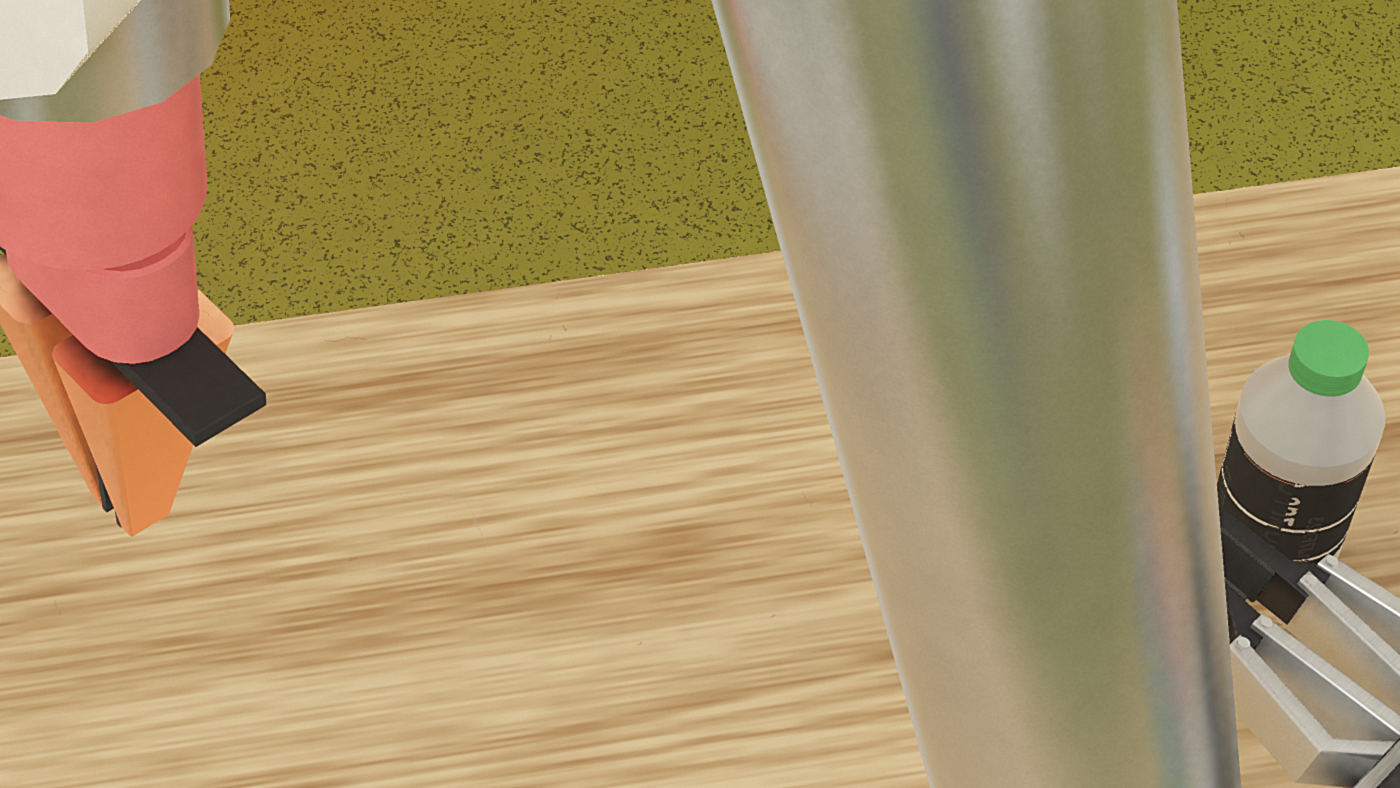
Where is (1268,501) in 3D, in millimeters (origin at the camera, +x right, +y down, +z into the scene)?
(244, 46, 907)

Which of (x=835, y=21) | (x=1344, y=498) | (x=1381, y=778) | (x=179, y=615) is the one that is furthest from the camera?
(x=179, y=615)

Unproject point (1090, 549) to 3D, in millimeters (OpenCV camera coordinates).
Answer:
(74, 30, 403)

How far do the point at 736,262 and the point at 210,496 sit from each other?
28.8cm

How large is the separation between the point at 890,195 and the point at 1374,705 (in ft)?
1.572

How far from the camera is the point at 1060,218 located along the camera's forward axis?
342mm

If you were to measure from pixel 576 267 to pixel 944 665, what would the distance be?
156.7cm

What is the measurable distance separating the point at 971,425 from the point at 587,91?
70.65 inches

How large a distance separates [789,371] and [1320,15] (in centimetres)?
132.5

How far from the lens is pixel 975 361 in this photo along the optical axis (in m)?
0.364

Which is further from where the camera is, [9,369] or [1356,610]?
[9,369]

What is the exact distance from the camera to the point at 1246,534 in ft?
2.602

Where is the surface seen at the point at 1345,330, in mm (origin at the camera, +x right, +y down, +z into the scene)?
(265, -26, 869)

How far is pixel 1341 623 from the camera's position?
30.42 inches

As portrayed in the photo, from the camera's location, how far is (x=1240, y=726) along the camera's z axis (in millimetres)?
910

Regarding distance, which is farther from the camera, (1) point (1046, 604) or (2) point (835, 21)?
(1) point (1046, 604)

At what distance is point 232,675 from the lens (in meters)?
0.945

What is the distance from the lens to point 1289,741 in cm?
74.2

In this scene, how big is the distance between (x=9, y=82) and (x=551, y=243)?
1.561 metres

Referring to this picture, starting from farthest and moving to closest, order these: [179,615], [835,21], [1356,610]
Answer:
[179,615], [1356,610], [835,21]

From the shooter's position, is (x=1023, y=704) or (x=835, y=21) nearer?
(x=835, y=21)

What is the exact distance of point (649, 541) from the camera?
0.981m

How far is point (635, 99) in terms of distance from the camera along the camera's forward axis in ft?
6.979
